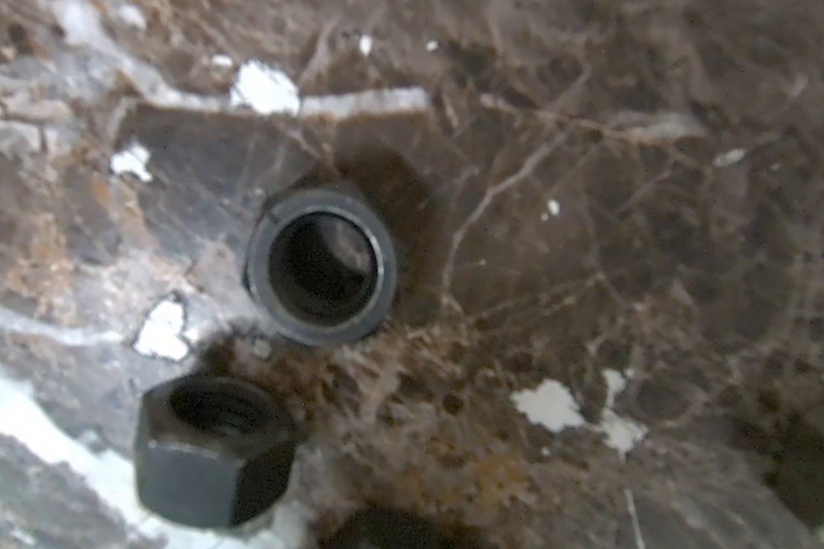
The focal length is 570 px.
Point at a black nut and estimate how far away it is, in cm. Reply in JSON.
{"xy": [217, 437], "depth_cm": 7.4}
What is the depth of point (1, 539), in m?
0.100
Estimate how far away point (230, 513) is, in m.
0.074
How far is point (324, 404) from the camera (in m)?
0.093
